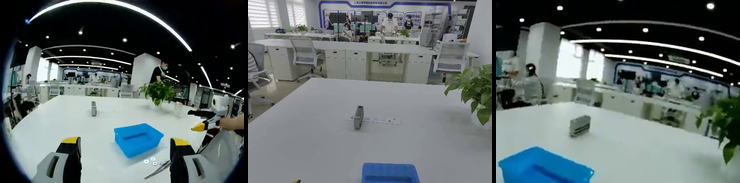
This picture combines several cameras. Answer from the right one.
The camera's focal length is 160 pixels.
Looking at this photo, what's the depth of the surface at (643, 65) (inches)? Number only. 226.6
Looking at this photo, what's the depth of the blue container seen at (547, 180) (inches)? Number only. 11.2
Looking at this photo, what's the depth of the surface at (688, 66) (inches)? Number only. 203.1
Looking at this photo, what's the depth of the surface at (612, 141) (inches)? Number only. 24.0
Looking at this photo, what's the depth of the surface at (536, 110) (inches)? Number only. 35.2
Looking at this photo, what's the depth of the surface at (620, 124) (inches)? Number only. 34.7
